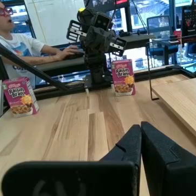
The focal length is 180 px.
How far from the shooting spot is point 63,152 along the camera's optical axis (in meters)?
0.405

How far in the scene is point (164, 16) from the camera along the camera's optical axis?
3.247 metres

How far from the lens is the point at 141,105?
53.8cm

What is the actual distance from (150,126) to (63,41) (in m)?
3.025

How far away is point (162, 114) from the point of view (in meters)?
0.462

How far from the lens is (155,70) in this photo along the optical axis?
0.826m

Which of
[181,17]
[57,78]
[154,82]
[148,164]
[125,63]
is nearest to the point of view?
[148,164]

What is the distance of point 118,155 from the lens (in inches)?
2.52

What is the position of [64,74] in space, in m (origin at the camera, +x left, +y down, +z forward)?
(0.199, -0.142, 1.125)

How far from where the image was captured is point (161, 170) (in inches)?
2.37

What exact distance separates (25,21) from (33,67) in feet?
8.283

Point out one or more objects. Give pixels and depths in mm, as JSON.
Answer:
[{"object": "table", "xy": [72, 122], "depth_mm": 527}]

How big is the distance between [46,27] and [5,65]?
2262mm

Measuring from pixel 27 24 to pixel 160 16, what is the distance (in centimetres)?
232.0

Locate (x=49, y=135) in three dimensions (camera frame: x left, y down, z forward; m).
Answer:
(0.125, 0.099, 0.485)

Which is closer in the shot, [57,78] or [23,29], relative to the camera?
[57,78]

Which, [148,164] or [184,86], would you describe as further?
[184,86]

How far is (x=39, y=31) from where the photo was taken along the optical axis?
2848mm
